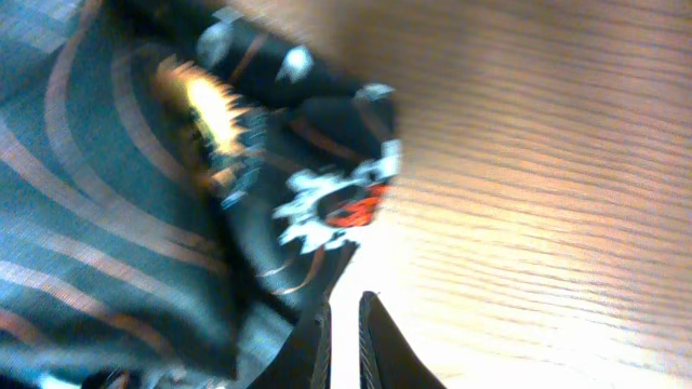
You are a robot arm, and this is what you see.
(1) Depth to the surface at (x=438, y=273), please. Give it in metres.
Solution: About 0.152 metres
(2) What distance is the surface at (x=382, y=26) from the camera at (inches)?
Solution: About 4.6 inches
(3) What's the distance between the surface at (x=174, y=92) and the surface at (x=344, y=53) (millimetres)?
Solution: About 55 millimetres
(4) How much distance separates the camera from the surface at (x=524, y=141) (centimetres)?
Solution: About 13.3 centimetres
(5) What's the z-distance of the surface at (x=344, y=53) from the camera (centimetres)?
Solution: About 11.9 centimetres
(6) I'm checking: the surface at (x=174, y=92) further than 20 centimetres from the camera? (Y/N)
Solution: N
